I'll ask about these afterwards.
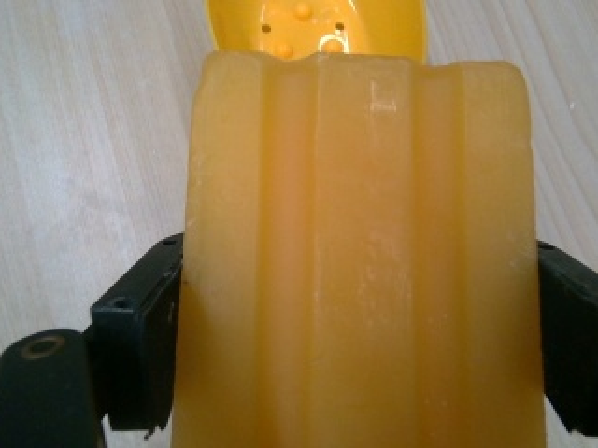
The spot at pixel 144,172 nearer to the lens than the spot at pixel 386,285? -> No.
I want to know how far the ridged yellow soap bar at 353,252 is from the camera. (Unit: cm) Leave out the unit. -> 7.2
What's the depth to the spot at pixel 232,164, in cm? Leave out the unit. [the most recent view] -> 7.6
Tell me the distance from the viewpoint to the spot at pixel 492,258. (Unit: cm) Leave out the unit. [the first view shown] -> 7.3
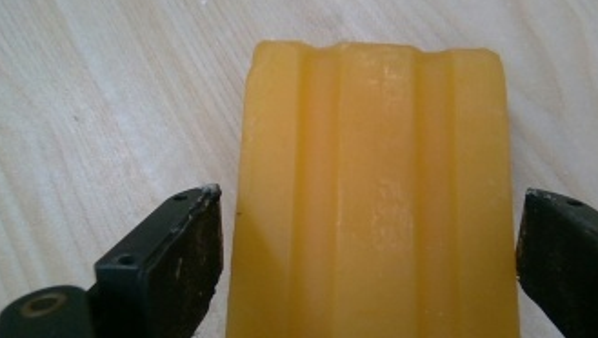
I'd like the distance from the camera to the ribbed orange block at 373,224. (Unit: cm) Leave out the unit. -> 10.0
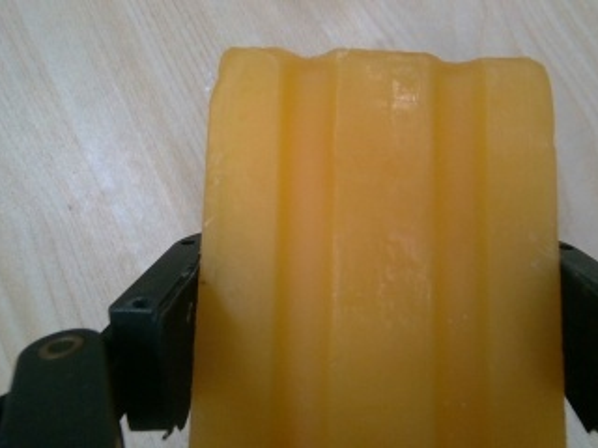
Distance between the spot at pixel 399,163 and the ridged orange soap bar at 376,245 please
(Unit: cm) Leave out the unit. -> 1.6
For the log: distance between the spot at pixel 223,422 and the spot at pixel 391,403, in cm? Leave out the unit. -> 3.0
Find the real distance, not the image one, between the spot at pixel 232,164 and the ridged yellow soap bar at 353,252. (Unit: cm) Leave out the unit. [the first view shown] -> 2.8
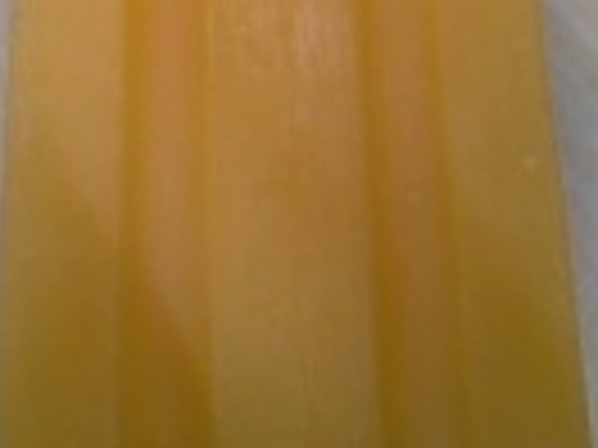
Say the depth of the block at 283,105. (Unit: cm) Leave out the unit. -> 12.8
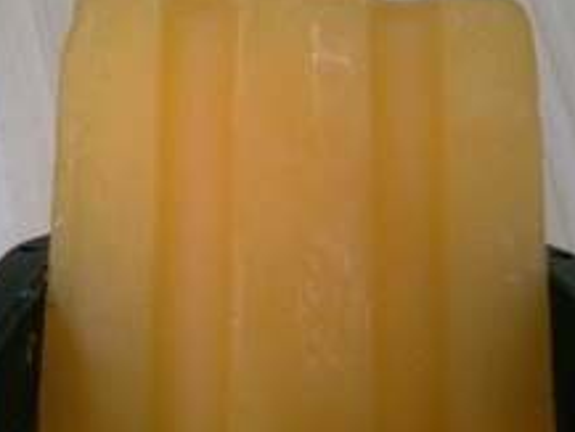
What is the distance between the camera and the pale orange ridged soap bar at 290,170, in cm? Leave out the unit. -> 7.4
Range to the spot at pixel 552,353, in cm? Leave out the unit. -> 8.1
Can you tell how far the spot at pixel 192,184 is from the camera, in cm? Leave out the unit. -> 7.4
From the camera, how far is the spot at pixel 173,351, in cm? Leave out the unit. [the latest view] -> 7.2
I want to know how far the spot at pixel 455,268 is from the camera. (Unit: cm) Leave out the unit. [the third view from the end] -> 7.2
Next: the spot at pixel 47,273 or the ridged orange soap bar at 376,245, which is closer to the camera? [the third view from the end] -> ridged orange soap bar at 376,245
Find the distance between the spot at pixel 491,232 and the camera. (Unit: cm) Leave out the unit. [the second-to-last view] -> 12.9
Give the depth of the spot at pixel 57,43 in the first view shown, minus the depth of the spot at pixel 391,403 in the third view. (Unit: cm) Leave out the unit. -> 12.4
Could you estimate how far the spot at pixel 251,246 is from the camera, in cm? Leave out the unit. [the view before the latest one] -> 12.4
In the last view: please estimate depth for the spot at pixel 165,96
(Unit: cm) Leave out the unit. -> 7.6
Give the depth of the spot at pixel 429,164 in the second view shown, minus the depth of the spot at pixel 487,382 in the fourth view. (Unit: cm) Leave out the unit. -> -2.3
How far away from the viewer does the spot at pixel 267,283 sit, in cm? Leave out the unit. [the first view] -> 7.4
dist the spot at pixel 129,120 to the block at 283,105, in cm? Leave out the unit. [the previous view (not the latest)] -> 2.0
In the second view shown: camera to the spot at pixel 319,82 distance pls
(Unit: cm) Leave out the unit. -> 10.9
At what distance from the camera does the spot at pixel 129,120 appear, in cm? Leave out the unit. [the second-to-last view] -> 12.5
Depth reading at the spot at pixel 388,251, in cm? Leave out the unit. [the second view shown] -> 9.8
